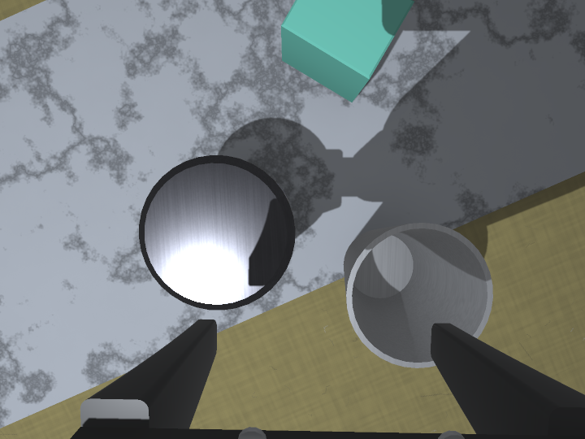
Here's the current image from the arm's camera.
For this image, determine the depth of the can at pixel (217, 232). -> 18.2 centimetres
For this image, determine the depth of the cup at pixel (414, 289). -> 28.1 centimetres
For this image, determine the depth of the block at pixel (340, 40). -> 22.4 centimetres
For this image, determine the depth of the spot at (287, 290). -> 29.6 centimetres
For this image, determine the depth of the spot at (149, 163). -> 28.8 centimetres
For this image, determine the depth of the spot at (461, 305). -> 22.9 centimetres
